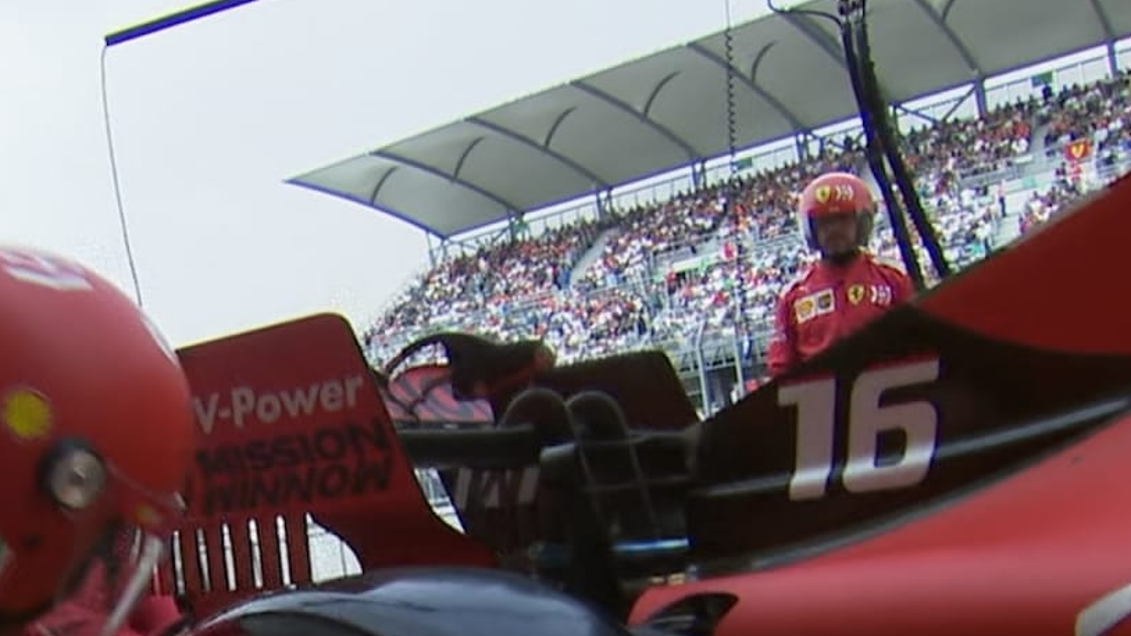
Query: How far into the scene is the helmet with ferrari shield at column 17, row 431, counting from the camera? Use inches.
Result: It's about 59.2 in away.
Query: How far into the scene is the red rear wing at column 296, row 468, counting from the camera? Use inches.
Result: It's about 99.9 in away.
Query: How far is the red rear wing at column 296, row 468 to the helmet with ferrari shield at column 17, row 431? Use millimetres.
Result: About 1044 mm, straight-line.
